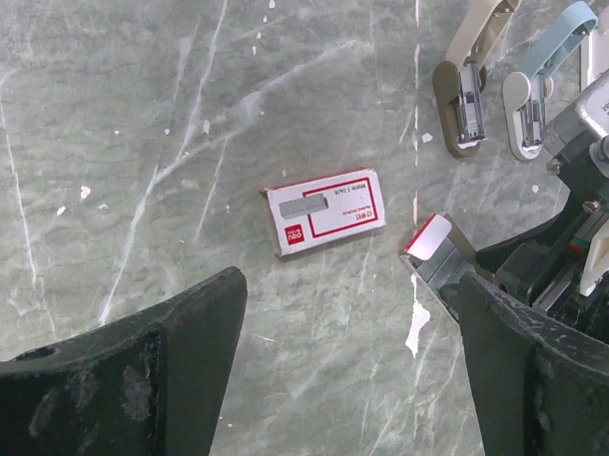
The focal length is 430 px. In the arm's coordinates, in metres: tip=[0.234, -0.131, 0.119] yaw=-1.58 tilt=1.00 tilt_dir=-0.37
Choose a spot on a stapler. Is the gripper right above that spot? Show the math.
Stapler: pixel (460, 72)
Going straight down, the gripper lands at: (262, 257)
Error right in the picture ≈ 0.121 m
Error up in the picture ≈ 0.120 m
Picture right, in the arm's axes = (cos(yaw), sin(yaw)) = (cos(-1.58), sin(-1.58)) = (-0.009, -1.000)
Picture up, in the arm's axes = (-sin(yaw), cos(yaw)) = (1.000, -0.009)
Move = error right × picture right + error up × picture up = 0.121 × (-0.009, -1.000) + 0.120 × (1.000, -0.009) = (0.119, -0.122) m
Target = tip + move = (0.234, -0.131) + (0.119, -0.122) = (0.353, -0.253) m
Distance to move = √(0.119² + (-0.122)²) = 0.170 m
Lined up (within 0.02 m)? 0.170 ≥ 0.02, so no
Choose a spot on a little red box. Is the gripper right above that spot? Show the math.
Little red box: pixel (325, 208)
Going straight down, the gripper lands at: (262, 257)
Error right in the picture ≈ 0.032 m
Error up in the picture ≈ 0.028 m
Picture right, in the arm's axes = (cos(yaw), sin(yaw)) = (cos(-1.58), sin(-1.58)) = (-0.009, -1.000)
Picture up, in the arm's axes = (-sin(yaw), cos(yaw)) = (1.000, -0.009)
Move = error right × picture right + error up × picture up = 0.032 × (-0.009, -1.000) + 0.028 × (1.000, -0.009) = (0.028, -0.032) m
Target = tip + move = (0.234, -0.131) + (0.028, -0.032) = (0.262, -0.163) m
Distance to move = √(0.028² + (-0.032)²) = 0.043 m
Lined up (within 0.02 m)? 0.043 ≥ 0.02, so no
